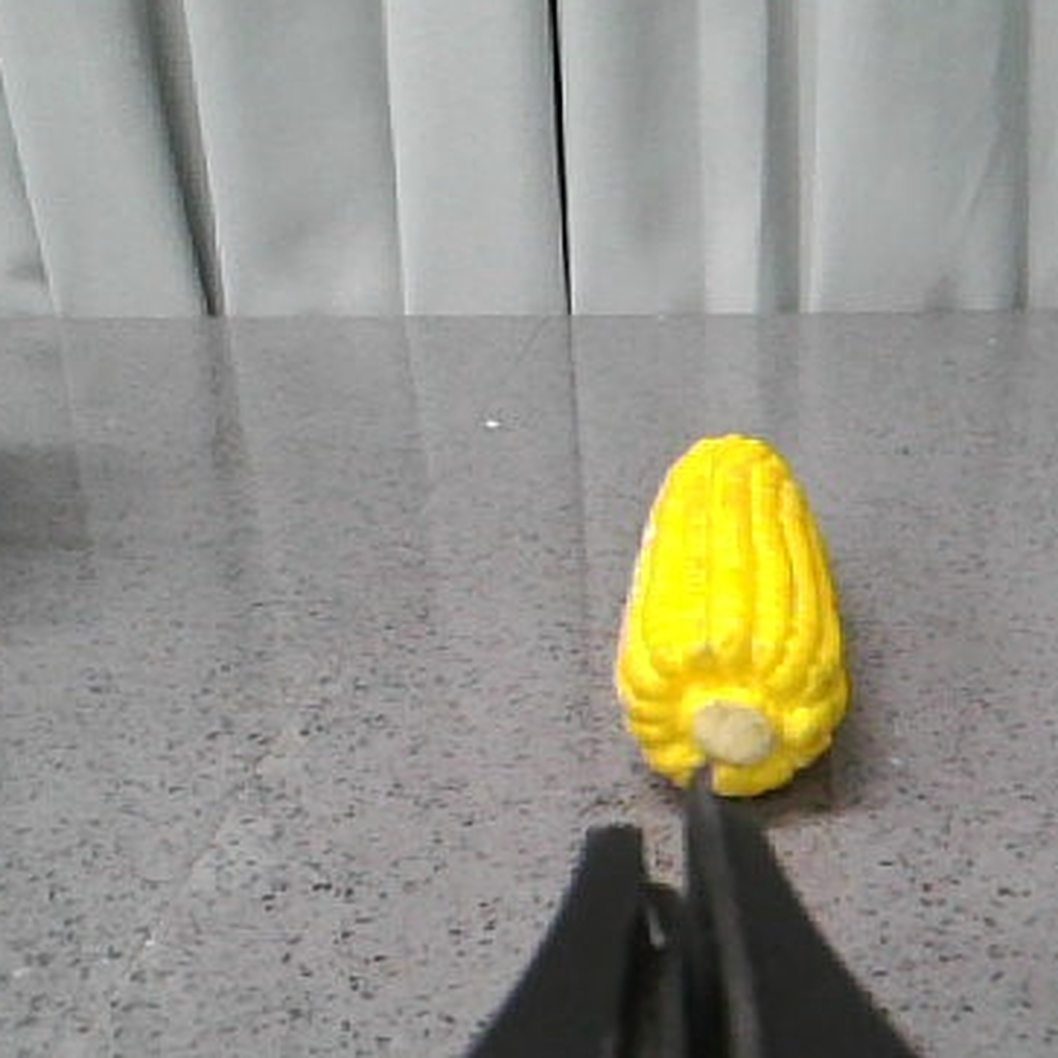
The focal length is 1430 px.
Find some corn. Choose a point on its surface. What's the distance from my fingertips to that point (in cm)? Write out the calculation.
Where the fingertips would meet: at (686, 930), depth ≈ 11.7 cm
Corn: at (733, 651), depth ≈ 29.7 cm
Forward = object depth - fingertip depth = 29.7 - 11.7 = 18.0 cm
Right of the fingertips ≈ 1.4 cm
Down from the fingertips ≈ -0.8 cm
Distance = sqrt(forward^2 + right^2 + down^2) = sqrt(18.0^2 + 1.4^2 + (-0.8)^2) = 18.1 cm
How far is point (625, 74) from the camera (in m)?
0.727
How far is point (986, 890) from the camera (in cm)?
28.5
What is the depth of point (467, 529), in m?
0.482
